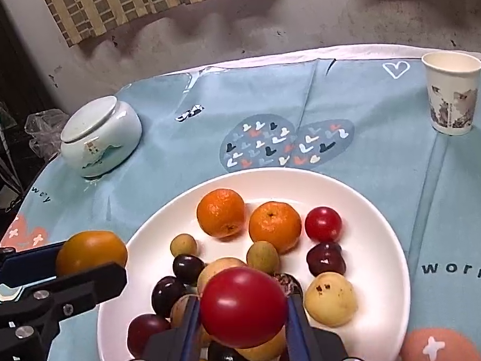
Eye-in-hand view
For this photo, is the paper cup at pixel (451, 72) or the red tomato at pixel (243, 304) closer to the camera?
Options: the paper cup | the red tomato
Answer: the red tomato
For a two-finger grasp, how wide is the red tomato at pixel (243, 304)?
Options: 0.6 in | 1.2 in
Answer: 1.2 in
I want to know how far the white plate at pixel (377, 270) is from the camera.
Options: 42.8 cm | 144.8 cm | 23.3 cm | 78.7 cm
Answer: 23.3 cm
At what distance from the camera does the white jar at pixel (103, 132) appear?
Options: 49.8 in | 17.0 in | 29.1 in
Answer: 17.0 in
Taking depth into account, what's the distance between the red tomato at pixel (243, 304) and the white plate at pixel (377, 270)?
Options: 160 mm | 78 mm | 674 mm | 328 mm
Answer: 160 mm
